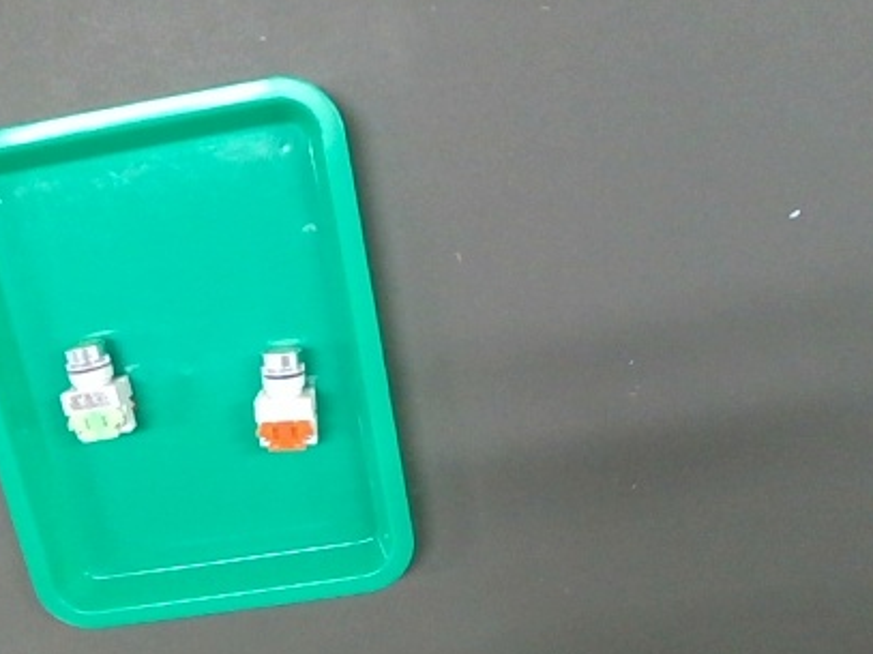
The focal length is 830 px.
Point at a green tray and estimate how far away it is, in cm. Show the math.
Pixel: (185, 230)
Opposite edges: (120, 107), (209, 612)
Size in pixels = √((209 - 120)² + (612 - 107)²) = 513 px
Real size ≈ 33.2 cm
Depth = focal length × real size / size in pixels = 830 × 33.2 / 513 = 53.7 cm
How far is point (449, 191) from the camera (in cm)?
51.5
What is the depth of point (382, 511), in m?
0.556
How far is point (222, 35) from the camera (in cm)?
49.5
